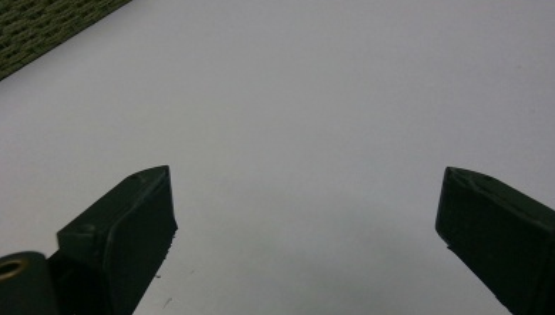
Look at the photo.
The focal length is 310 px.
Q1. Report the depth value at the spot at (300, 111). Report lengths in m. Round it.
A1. 0.24

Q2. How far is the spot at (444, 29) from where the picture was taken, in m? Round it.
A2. 0.29

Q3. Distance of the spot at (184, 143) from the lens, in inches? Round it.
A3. 9

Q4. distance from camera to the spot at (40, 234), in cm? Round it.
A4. 19

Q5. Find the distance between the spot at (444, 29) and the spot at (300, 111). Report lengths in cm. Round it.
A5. 17

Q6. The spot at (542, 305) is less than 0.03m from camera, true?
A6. No.

